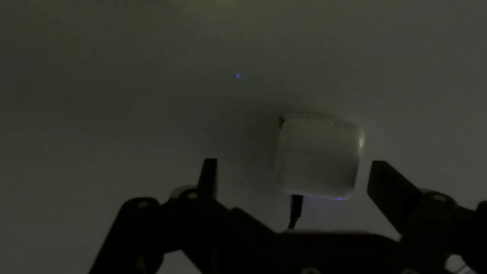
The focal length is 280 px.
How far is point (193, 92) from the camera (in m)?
0.187
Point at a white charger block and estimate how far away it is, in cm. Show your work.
Position in the image: (320, 160)
Edge pixels: (276, 151), (360, 159)
Apparent span = √((360 - 276)² + (159 - 151)²) = 84 px
Real span ≈ 4.8 cm
Distance = focal length · real span / apparent span = 280 · 4.8 / 84 = 16.0 cm
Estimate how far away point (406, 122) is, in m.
0.184
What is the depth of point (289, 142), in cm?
16.0
